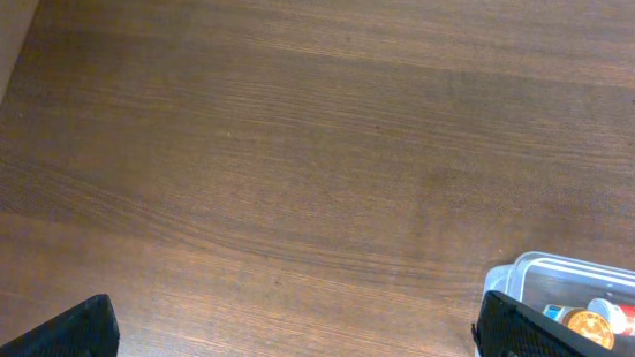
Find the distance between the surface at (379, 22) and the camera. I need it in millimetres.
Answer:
502
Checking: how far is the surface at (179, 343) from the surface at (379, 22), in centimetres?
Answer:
47.2
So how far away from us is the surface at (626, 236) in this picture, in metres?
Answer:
0.418
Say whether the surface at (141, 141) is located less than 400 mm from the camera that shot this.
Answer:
No.
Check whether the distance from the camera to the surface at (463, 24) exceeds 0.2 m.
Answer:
Yes.
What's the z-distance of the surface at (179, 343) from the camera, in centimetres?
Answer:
41.8
